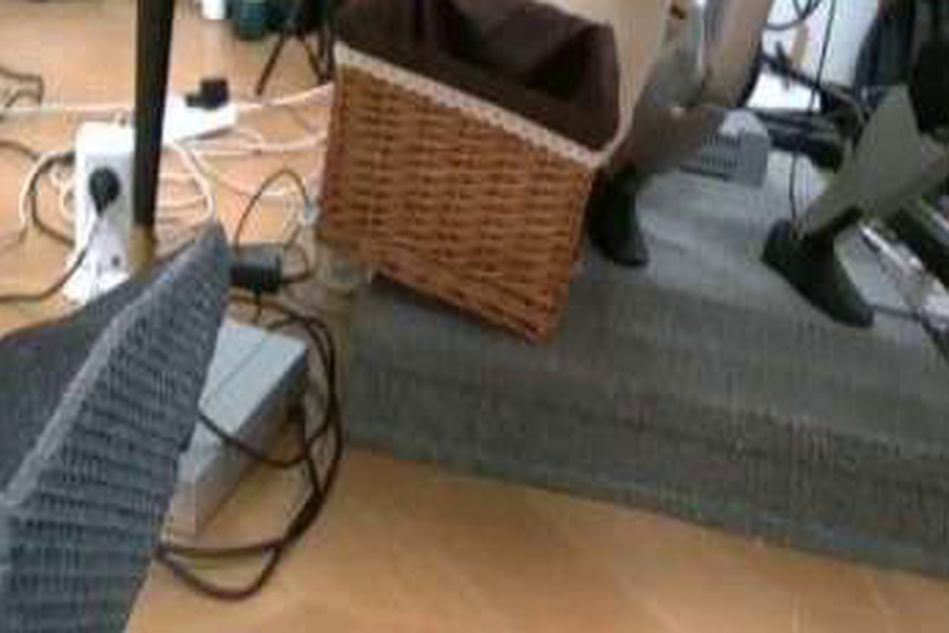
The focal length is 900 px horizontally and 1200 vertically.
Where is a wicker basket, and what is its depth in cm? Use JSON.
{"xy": [455, 196], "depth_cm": 99.9}
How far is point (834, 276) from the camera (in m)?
1.273
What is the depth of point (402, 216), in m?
1.013
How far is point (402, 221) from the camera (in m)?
1.016
